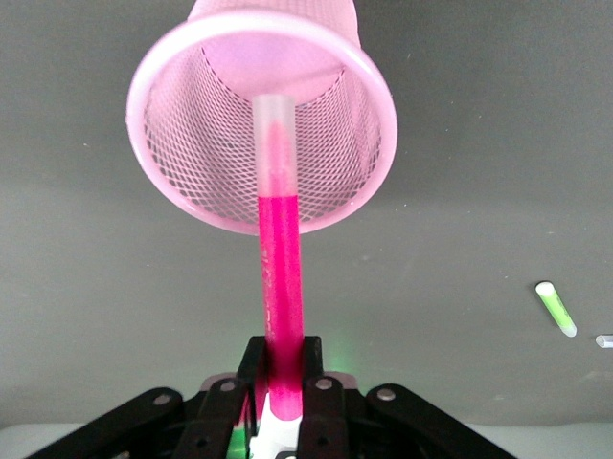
Is the pink marker at column 273, row 109 less broad than 0.03m? True or false?
true
Consider the pink marker at column 273, row 109. Is the light-green marker at column 546, row 291 to its right or its left in the image?
right
i need to know: does the light-green marker at column 546, row 291 go farther from the camera or closer to the camera when it's moved to the pink marker at column 273, row 109?
closer
Relative to where the pink marker at column 273, row 109 is in the frame, is the light-green marker at column 546, row 291 up or down?
down
